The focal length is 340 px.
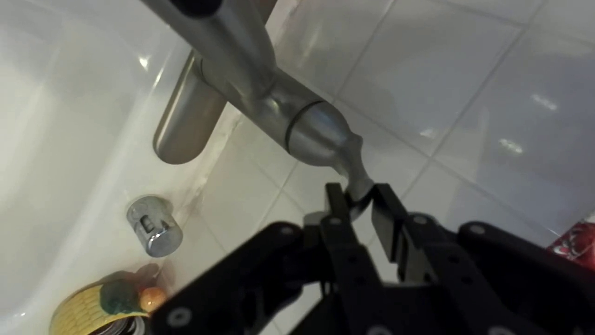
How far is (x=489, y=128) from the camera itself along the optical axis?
248 millimetres

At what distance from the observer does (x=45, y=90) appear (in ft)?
1.457

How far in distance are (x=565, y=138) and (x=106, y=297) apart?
47.9 centimetres

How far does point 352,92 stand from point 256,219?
17.7 cm

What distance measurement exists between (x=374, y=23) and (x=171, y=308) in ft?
0.990

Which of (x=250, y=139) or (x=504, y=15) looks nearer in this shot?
(x=504, y=15)

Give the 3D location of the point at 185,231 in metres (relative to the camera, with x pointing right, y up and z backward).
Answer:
(-0.156, -0.087, -0.470)

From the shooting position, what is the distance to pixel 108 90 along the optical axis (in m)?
0.368

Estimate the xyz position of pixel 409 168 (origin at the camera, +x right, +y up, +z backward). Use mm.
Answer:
(92, -1, -283)

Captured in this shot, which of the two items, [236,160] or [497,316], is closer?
[497,316]

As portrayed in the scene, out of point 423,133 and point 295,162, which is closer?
point 423,133

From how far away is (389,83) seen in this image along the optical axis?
0.300 metres

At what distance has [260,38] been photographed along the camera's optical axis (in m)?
0.179

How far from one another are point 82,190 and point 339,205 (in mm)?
354

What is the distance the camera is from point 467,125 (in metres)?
0.257

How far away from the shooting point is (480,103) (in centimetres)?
25.3

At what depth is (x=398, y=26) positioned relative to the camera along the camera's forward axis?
0.299m

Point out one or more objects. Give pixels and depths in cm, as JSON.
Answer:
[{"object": "cap", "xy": [318, 135], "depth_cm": 24.5}]
